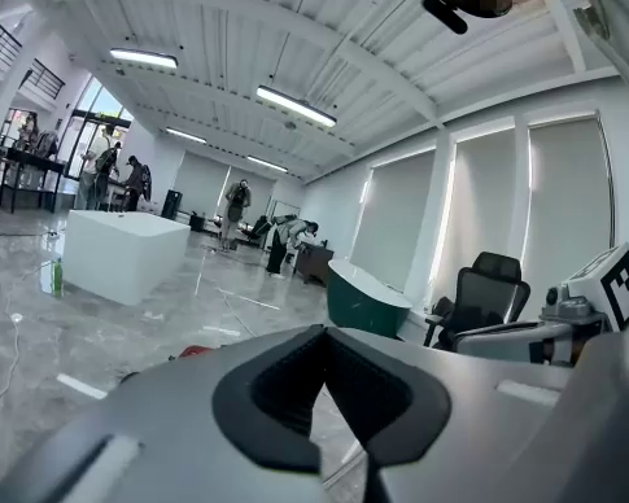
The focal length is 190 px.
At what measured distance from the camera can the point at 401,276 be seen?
8.274 feet

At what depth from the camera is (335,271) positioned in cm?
232.1

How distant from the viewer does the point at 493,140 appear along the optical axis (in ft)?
4.78

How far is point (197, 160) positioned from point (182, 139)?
76.8 cm

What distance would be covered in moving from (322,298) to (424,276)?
163.5 cm

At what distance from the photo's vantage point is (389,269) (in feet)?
8.98

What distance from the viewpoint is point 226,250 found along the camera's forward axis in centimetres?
451.8

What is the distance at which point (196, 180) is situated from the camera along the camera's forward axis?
14.324 ft

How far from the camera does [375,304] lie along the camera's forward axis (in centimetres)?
177.1

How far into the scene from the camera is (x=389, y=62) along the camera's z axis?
1464 mm

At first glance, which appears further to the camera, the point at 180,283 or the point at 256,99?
the point at 256,99

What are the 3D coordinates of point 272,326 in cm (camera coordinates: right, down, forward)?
(-39.3, 71.0, 179.6)

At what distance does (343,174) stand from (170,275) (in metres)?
4.00

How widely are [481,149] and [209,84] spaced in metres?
4.18

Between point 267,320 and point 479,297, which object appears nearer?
point 479,297

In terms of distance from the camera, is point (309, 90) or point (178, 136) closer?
point (309, 90)

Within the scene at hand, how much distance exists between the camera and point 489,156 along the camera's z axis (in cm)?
151.6

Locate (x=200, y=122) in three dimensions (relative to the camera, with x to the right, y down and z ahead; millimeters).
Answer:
(-2857, -3107, 3824)

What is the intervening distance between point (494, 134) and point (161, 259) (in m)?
3.75

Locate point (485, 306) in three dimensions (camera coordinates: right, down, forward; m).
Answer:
(1.180, 0.413, 1.078)

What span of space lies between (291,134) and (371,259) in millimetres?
3098

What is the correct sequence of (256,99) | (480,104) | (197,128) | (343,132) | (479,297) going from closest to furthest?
(479,297)
(480,104)
(256,99)
(343,132)
(197,128)

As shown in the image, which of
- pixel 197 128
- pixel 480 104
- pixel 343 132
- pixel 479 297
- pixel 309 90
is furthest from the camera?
pixel 197 128
